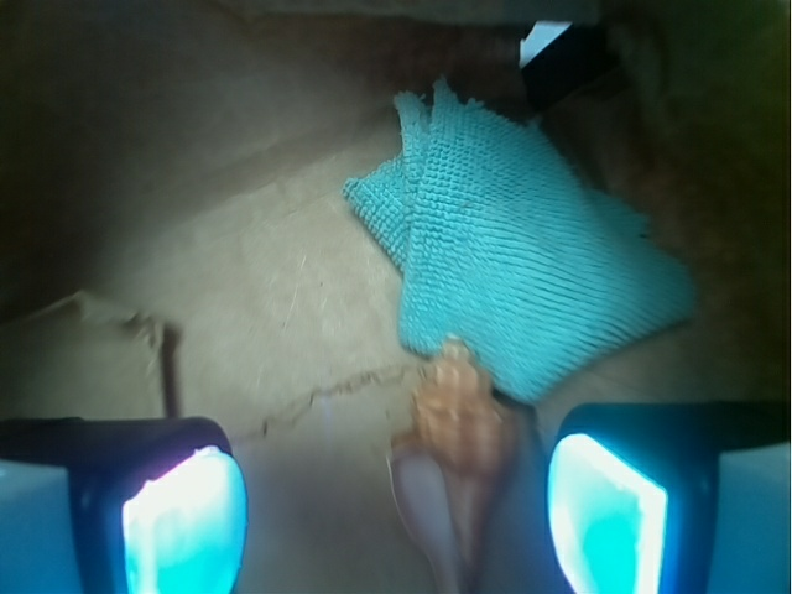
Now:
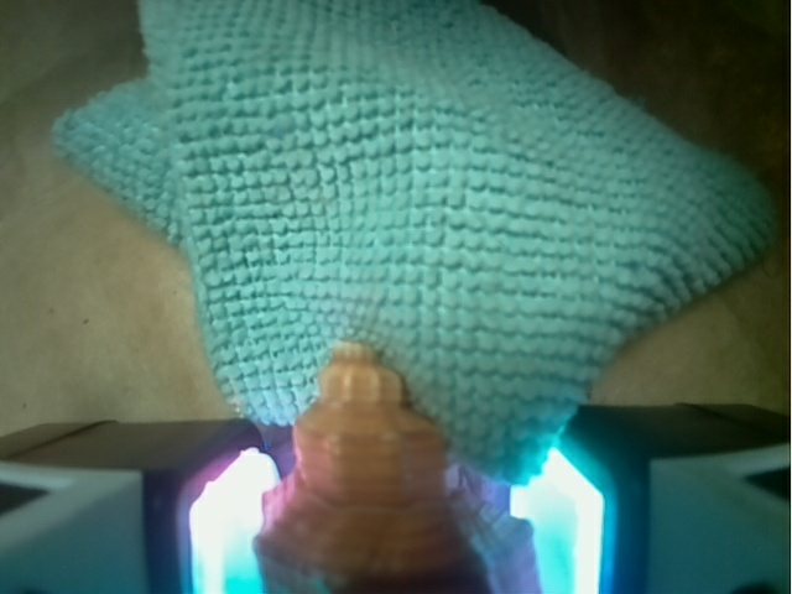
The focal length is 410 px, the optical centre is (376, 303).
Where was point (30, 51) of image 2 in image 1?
[272, 121]
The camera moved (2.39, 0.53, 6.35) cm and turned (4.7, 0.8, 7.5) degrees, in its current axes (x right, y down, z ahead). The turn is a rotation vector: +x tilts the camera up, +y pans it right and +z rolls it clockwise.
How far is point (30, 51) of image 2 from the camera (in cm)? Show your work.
Match in image 1: (272, 121)
Lens distortion: too large to triangulate
Estimated depth ≈ 6.8 cm
